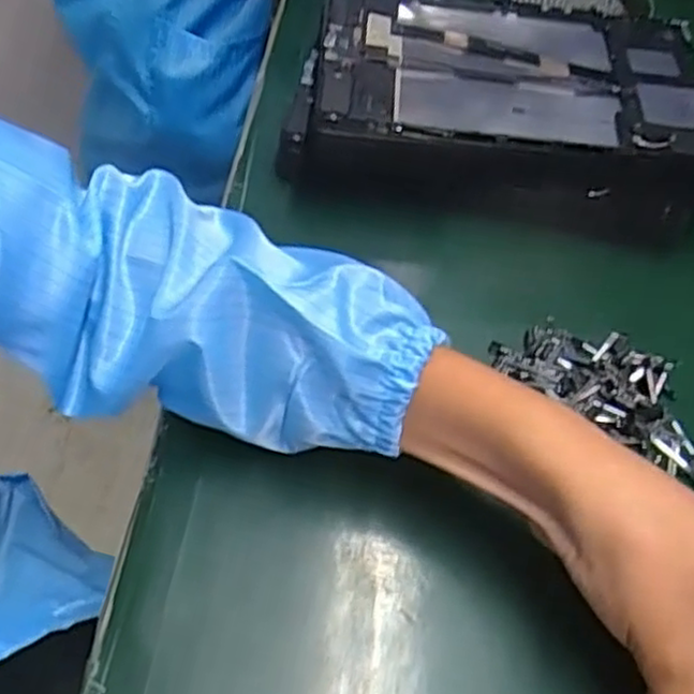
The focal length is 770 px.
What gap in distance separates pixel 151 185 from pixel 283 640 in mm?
205

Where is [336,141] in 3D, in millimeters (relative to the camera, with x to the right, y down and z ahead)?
(-6, -117, 436)

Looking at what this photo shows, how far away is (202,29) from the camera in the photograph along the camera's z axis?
2.327 ft

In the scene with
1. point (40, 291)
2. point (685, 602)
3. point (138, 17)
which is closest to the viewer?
point (685, 602)

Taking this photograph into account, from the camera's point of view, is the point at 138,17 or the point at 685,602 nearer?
the point at 685,602

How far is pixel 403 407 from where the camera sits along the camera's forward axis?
0.308 meters

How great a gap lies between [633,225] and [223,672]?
33.3cm

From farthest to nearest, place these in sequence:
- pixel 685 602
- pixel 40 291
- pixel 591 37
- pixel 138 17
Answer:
pixel 138 17
pixel 591 37
pixel 40 291
pixel 685 602

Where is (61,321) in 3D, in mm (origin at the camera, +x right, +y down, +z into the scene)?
(-116, -11, 313)

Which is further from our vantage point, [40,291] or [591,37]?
[591,37]

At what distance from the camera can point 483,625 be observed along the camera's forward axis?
0.327m

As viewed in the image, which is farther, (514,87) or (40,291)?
(514,87)

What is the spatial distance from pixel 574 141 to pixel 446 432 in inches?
8.74

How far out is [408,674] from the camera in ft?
1.015

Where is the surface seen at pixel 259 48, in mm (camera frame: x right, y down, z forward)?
(-81, -274, 699)

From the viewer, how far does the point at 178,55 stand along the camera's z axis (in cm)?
72.0

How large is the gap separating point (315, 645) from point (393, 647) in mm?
31

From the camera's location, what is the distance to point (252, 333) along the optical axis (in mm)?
313

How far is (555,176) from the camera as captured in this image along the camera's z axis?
0.445 m

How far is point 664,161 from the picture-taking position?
43.7 cm

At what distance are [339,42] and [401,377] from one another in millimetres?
260

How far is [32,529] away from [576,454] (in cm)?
32.3

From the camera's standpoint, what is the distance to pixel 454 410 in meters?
0.298
